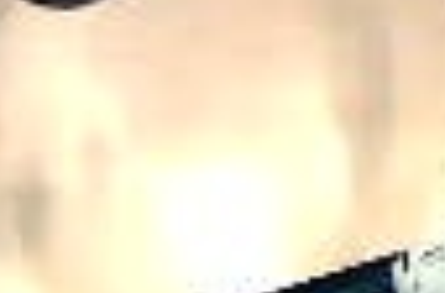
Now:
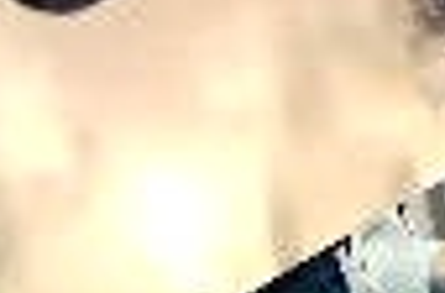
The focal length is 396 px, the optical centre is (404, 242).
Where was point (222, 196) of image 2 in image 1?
[299, 184]
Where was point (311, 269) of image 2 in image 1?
[361, 275]
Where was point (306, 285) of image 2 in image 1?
[355, 289]
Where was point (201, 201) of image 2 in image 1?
[280, 184]
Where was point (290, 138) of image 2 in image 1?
[368, 147]
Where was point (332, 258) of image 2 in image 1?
[383, 270]
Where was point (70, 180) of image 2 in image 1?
[168, 135]
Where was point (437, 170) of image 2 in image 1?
out of view
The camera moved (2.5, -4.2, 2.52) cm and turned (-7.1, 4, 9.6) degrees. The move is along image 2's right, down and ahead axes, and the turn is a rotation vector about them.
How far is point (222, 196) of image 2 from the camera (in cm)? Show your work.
In image 1: (299, 184)
Lens distortion: too large to triangulate
Depth ≈ 35.1 cm
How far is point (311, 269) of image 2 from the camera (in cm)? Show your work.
In image 1: (361, 275)
Lens distortion: small
With the camera's turn undone = (361, 275) rotated by (7.1, -4, -9.6) degrees = (335, 235)
Disparity in y = 235 − 269 = -34 px
Pixels from centre = 235 − 242 = -7 px
Depth = (focal length × move down − pixels from centre × move ahead) / disparity = (396 × (-4.2) − (-7) × 2.52) / (-34) = (-1663.2 − (-17.64)) / (-34) = -1645.56 / (-34) = 48.4 cm
